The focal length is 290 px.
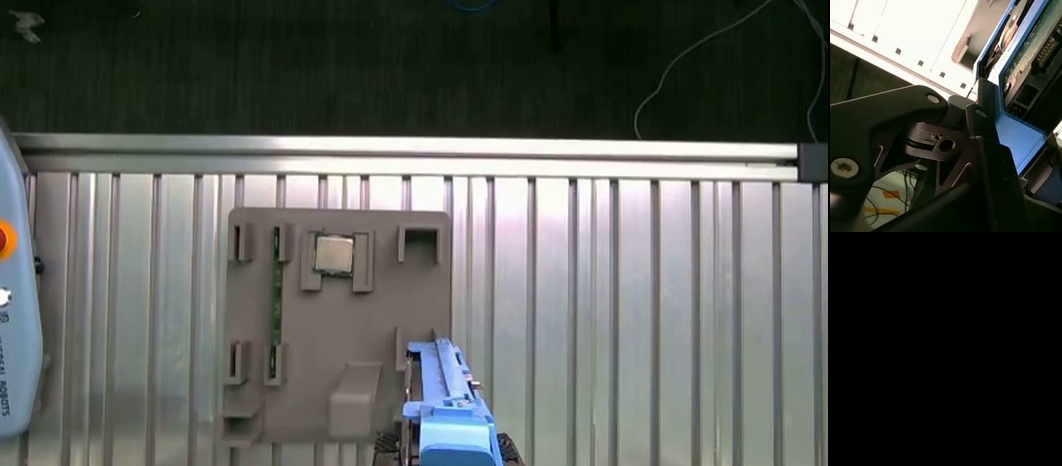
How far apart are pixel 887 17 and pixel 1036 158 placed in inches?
15.82

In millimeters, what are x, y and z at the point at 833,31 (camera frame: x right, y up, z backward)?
(-178, 134, -498)

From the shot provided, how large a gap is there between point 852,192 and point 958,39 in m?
0.424

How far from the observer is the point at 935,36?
47.2 centimetres

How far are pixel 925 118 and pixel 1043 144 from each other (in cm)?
5.9

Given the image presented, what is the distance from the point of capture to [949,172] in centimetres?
11.1

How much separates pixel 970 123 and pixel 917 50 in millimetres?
398

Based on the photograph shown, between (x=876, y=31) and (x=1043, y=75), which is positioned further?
(x=876, y=31)

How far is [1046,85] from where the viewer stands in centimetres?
12.2

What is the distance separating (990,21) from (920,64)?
137 mm

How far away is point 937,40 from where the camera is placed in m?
0.473

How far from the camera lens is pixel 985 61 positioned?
0.232m

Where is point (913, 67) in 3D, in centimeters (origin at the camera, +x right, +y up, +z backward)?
(-5.3, 8.1, -50.2)

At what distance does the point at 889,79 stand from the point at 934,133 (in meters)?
1.349

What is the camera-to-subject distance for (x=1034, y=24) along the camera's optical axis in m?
0.145

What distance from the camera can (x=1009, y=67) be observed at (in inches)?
6.22

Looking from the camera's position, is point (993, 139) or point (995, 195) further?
point (993, 139)

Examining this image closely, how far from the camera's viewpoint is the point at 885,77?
1.417 m

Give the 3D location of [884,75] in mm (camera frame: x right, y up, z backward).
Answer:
(-283, 188, -1416)

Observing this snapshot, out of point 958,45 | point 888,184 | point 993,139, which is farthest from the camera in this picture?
point 888,184

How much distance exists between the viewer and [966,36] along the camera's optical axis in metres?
0.455

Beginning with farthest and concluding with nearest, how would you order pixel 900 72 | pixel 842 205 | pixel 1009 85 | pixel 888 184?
pixel 888 184 → pixel 900 72 → pixel 1009 85 → pixel 842 205
